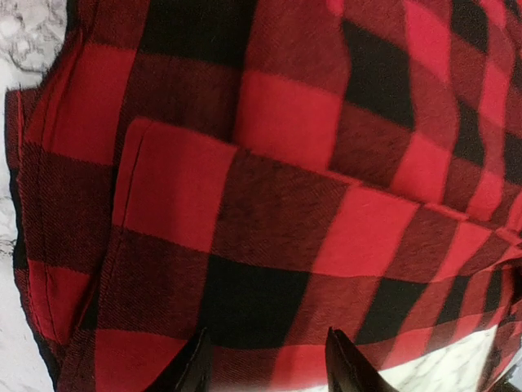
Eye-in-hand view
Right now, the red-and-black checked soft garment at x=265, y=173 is 6.3 cm from the gripper tips.
